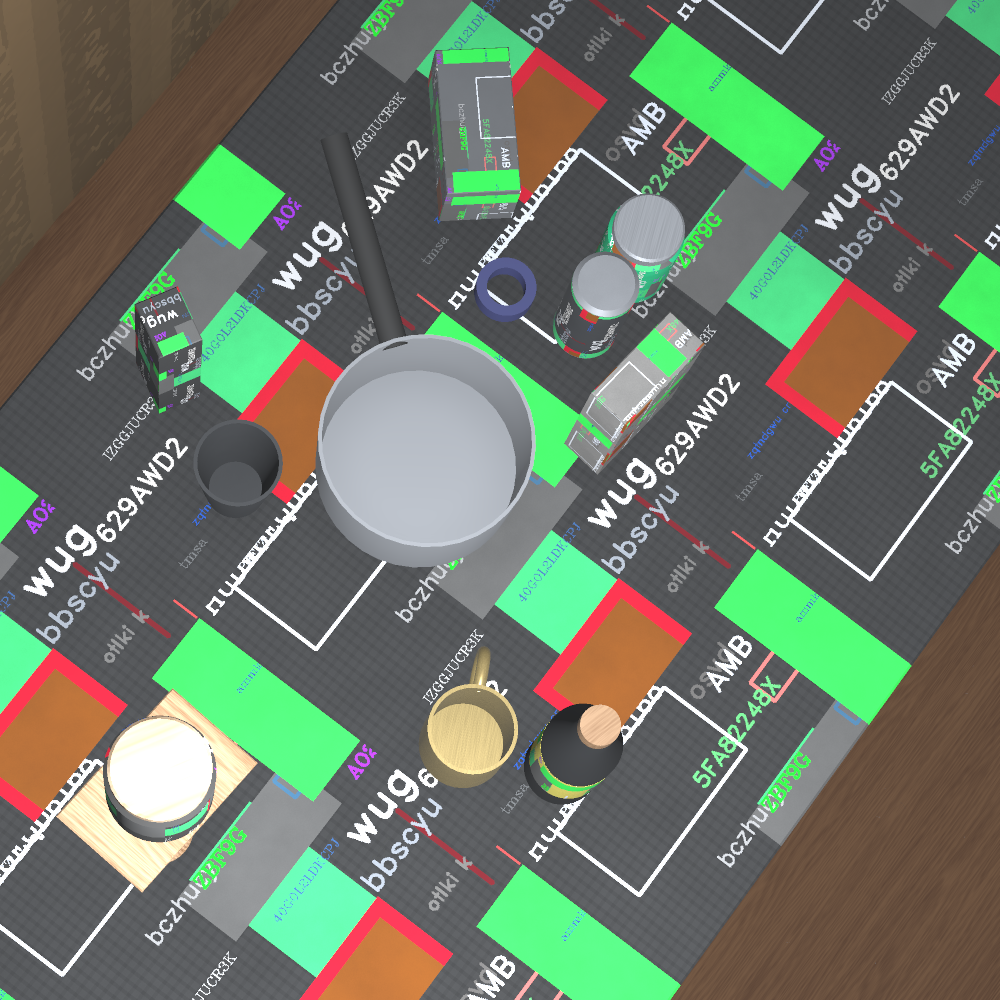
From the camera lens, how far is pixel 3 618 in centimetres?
250.7

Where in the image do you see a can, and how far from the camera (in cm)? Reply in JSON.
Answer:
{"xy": [595, 304], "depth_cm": 247.3}

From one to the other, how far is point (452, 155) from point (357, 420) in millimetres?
226

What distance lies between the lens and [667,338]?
2436 mm

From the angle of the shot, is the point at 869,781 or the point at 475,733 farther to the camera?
the point at 869,781

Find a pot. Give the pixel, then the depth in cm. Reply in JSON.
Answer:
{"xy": [415, 422], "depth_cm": 257.2}

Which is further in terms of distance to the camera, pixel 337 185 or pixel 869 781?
pixel 869 781

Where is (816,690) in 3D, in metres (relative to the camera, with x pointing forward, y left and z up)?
(2.563, -0.255, -0.153)

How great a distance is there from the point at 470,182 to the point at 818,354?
1.067 ft

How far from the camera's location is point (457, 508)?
2.560 m

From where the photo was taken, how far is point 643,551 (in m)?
2.573

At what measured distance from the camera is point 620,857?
2.518 metres

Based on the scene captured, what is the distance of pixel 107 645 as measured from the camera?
2511 millimetres

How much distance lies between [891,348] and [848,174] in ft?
0.502

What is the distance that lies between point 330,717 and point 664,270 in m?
0.443

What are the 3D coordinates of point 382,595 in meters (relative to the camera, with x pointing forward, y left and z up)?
(2.543, 0.094, -0.076)

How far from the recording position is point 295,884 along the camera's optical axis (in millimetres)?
2487

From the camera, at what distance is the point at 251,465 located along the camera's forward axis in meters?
2.547
